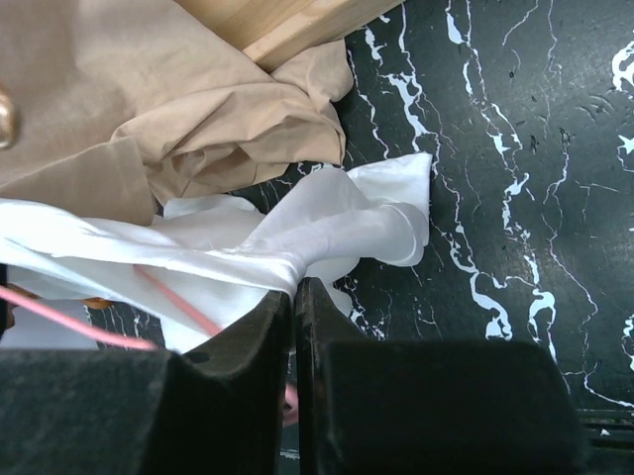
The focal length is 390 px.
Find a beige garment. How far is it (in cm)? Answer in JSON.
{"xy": [137, 103], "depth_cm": 37.5}
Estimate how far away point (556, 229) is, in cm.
31.2
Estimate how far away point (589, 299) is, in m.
0.310
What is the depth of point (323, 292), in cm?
12.5
